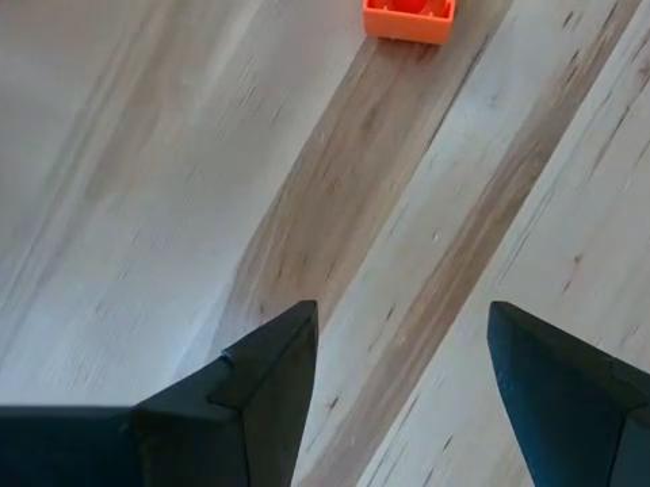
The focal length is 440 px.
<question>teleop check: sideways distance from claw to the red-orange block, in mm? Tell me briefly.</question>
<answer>From here, 6 mm right.</answer>
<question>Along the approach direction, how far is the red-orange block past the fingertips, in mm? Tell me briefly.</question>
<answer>Around 79 mm forward.</answer>
